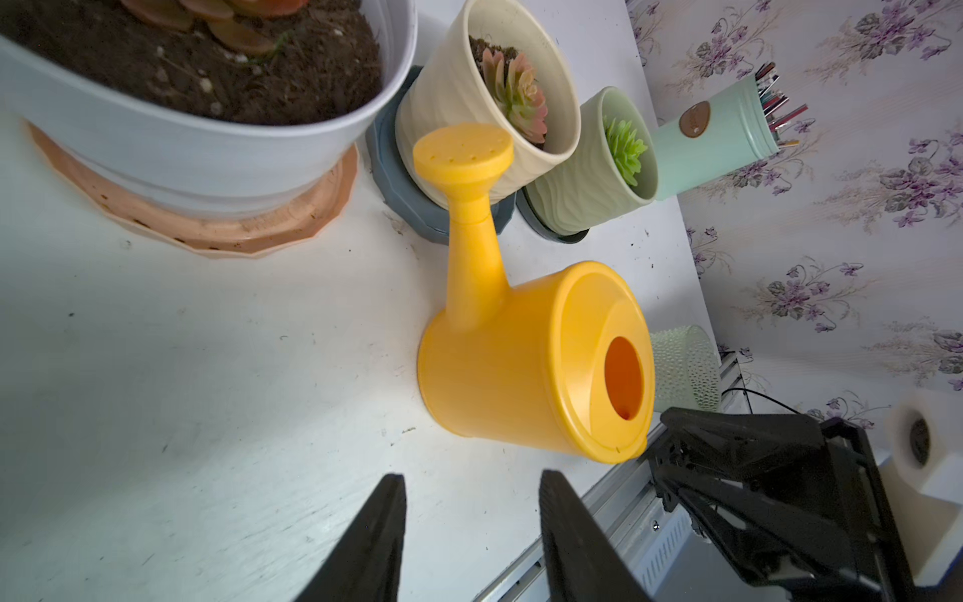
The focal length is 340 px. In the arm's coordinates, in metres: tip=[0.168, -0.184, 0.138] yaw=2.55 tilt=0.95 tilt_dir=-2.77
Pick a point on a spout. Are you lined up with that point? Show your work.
Spout: pixel (463, 155)
Where the gripper would land, going straight down: (333, 440)
Error right in the image ~ 0.008 m
Error up in the image ~ 0.115 m
Image right, in the arm's axes = (cos(yaw), sin(yaw)) = (cos(2.55), sin(2.55)) = (-0.830, 0.558)
Image up, in the arm's axes = (-sin(yaw), cos(yaw)) = (-0.558, -0.830)
Move = error right * image right + error up * image up = 0.008 * (-0.830, 0.558) + 0.115 * (-0.558, -0.830) = (-0.071, -0.091) m
New position = tip + move = (0.168, -0.184) + (-0.071, -0.091) = (0.097, -0.275) m
Distance to move = sqrt((-0.071)**2 + (-0.091)**2) = 0.115 m
Lined up (within 0.02 m)? 0.115 >= 0.02, so no
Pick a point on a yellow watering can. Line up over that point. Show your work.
Yellow watering can: pixel (536, 368)
Where the gripper would land, going straight down: (333, 440)
Error right in the image ~ 0.051 m
Error up in the image ~ 0.034 m
Image right, in the arm's axes = (cos(yaw), sin(yaw)) = (cos(2.55), sin(2.55)) = (-0.830, 0.558)
Image up, in the arm's axes = (-sin(yaw), cos(yaw)) = (-0.558, -0.830)
Move = error right * image right + error up * image up = 0.051 * (-0.830, 0.558) + 0.034 * (-0.558, -0.830) = (-0.061, 0.000) m
New position = tip + move = (0.168, -0.184) + (-0.061, 0.000) = (0.107, -0.184) m
Distance to move = sqrt((-0.061)**2 + 0.000**2) = 0.061 m
Lined up before moving (within 0.02 m)? 0.061 >= 0.02, so no
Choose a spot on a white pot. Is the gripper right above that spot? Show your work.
White pot: pixel (446, 99)
Where the gripper would land, going straight down: (333, 440)
Error right in the image ~ 0.023 m
Error up in the image ~ 0.178 m
Image right, in the arm's axes = (cos(yaw), sin(yaw)) = (cos(2.55), sin(2.55)) = (-0.830, 0.558)
Image up, in the arm's axes = (-sin(yaw), cos(yaw)) = (-0.558, -0.830)
Move = error right * image right + error up * image up = 0.023 * (-0.830, 0.558) + 0.178 * (-0.558, -0.830) = (-0.118, -0.135) m
New position = tip + move = (0.168, -0.184) + (-0.118, -0.135) = (0.050, -0.319) m
Distance to move = sqrt((-0.118)**2 + (-0.135)**2) = 0.179 m
Lined up (within 0.02 m)? 0.179 >= 0.02, so no
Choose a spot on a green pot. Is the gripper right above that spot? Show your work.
Green pot: pixel (580, 195)
Where the gripper would land, going straight down: (333, 440)
Error right in the image ~ 0.173 m
Error up in the image ~ 0.181 m
Image right, in the arm's axes = (cos(yaw), sin(yaw)) = (cos(2.55), sin(2.55)) = (-0.830, 0.558)
Image up, in the arm's axes = (-sin(yaw), cos(yaw)) = (-0.558, -0.830)
Move = error right * image right + error up * image up = 0.173 * (-0.830, 0.558) + 0.181 * (-0.558, -0.830) = (-0.245, -0.054) m
New position = tip + move = (0.168, -0.184) + (-0.245, -0.054) = (-0.077, -0.238) m
Distance to move = sqrt((-0.245)**2 + (-0.054)**2) = 0.251 m
Lined up (within 0.02 m)? 0.251 >= 0.02, so no
